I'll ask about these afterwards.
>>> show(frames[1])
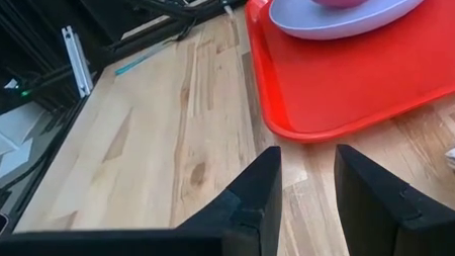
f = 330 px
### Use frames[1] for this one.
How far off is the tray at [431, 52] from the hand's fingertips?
29.7 centimeters

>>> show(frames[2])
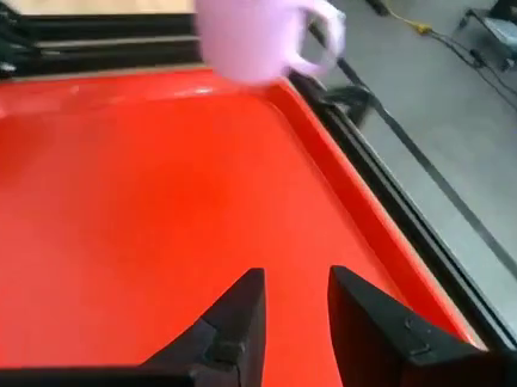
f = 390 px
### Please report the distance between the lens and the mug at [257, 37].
27.8 centimeters

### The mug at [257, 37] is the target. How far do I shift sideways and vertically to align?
left: 1.3 centimeters / up: 7.8 centimeters

